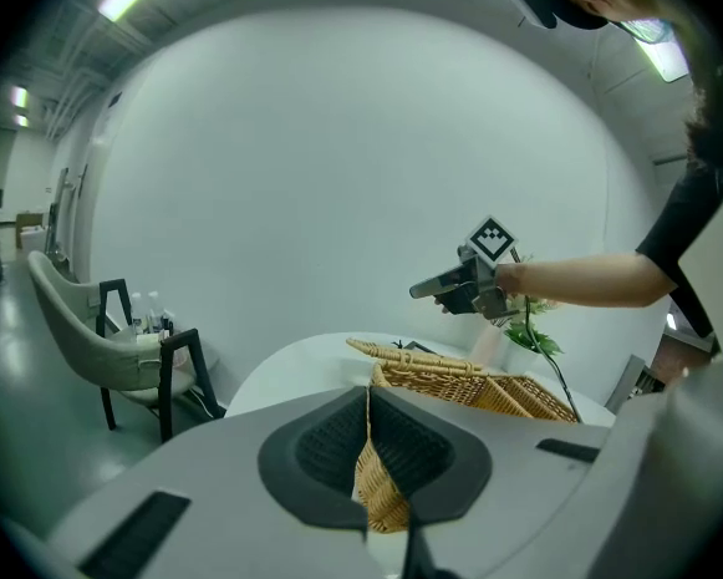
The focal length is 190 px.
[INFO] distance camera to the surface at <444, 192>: 51.8 centimeters
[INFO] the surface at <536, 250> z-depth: 52.5 centimeters
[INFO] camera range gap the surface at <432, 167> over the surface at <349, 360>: 18.7 centimeters
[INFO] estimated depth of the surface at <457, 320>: 57.3 centimeters
